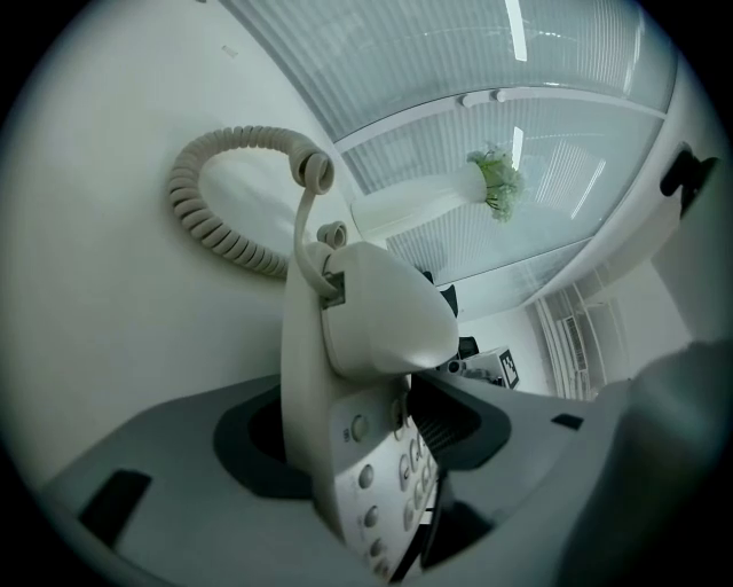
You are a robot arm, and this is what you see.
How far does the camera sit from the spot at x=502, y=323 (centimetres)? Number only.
244.1
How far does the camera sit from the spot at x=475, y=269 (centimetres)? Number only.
100.6
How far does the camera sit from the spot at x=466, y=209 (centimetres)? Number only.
56.0
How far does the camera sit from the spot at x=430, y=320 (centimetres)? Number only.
6.2
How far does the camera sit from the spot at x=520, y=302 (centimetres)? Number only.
216.4
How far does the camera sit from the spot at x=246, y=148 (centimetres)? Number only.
9.4
